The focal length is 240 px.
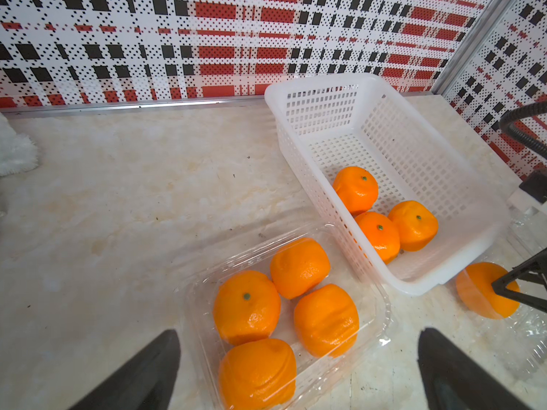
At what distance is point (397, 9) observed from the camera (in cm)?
51.8

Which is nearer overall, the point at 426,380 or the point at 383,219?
the point at 426,380

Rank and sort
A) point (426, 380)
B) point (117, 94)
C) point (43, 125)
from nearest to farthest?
1. point (426, 380)
2. point (43, 125)
3. point (117, 94)

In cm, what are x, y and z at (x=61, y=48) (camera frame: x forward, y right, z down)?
(40.7, -31.8, -22.3)

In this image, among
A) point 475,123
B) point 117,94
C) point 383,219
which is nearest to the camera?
point 383,219

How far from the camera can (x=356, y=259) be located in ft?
1.042

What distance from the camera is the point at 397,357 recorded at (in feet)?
0.999

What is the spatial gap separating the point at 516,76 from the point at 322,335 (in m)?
0.764

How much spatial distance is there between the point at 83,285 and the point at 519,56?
3.132 ft

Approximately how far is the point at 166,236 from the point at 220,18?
36.1 centimetres

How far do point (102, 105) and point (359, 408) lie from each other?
59.0 centimetres

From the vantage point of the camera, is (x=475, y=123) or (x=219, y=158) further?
(x=475, y=123)

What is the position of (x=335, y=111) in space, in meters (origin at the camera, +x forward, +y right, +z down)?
(0.468, 0.123, -0.170)

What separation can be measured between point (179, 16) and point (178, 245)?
0.350 meters

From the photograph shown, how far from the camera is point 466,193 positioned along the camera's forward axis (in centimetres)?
37.0

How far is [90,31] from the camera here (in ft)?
1.313

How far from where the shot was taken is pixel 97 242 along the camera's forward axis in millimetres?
331

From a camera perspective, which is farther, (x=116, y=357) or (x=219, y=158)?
(x=219, y=158)

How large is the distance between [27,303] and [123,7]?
1.275 feet

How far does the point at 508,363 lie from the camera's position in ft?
1.043

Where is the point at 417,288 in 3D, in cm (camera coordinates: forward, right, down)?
(24.2, 15.0, 8.1)

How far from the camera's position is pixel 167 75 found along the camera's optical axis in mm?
490

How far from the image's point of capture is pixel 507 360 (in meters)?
0.320
